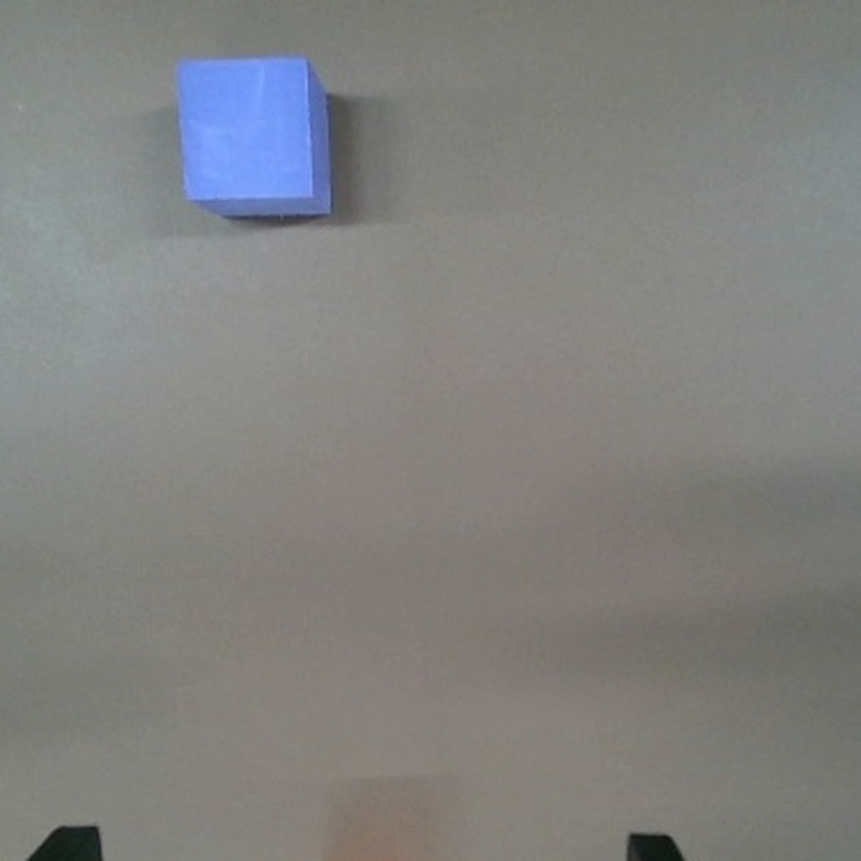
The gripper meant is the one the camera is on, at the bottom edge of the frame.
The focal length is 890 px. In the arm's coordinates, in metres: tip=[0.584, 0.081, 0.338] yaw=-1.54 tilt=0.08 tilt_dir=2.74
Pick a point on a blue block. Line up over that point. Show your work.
Blue block: pixel (253, 115)
Going straight down, the gripper lands at: (426, 518)
Offset right in the picture ≈ -0.073 m
Offset up in the picture ≈ 0.197 m
Picture right, in the arm's axes = (cos(yaw), sin(yaw)) = (cos(-1.54), sin(-1.54)) = (0.031, -1.000)
Picture up, in the arm's axes = (-sin(yaw), cos(yaw)) = (1.000, 0.031)
Move = offset right × picture right + offset up × picture up = -0.073 × (0.031, -1.000) + 0.197 × (1.000, 0.031) = (0.195, 0.079) m
Goal = tip + move = (0.584, 0.081) + (0.195, 0.079) = (0.779, 0.160) m
Length of the move = √(0.195² + 0.079²) = 0.210 m
Lined up before moving (within 0.02 m)? 0.210 ≥ 0.02, so no
